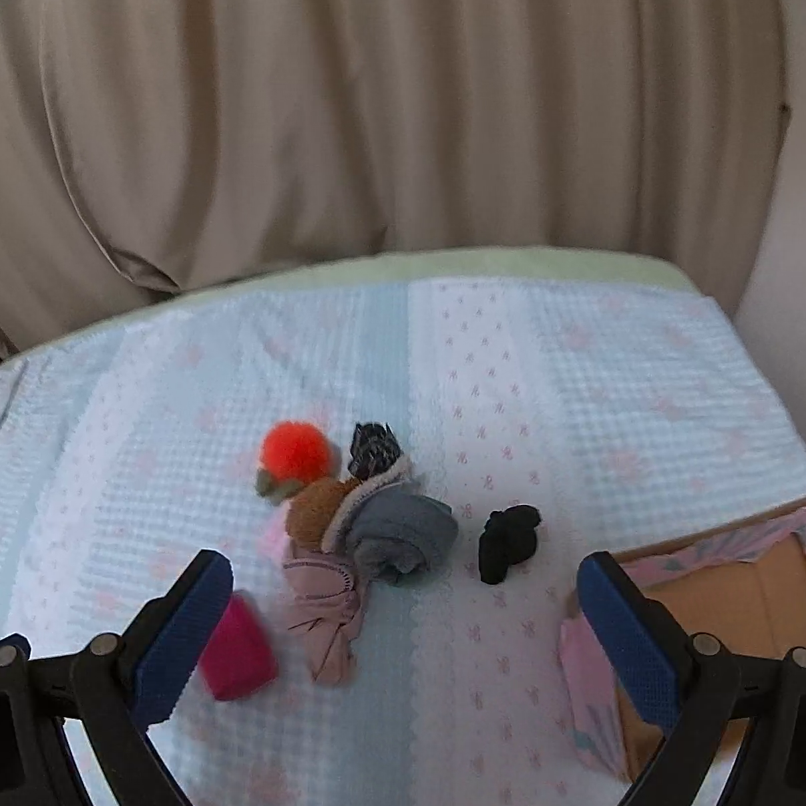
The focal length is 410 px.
- the grey cloth near x=402, y=532 physical width (centimeters): 8.4
- line length the grey cloth near x=402, y=532 to the magenta cloth near x=235, y=662 (centimeters): 17.8
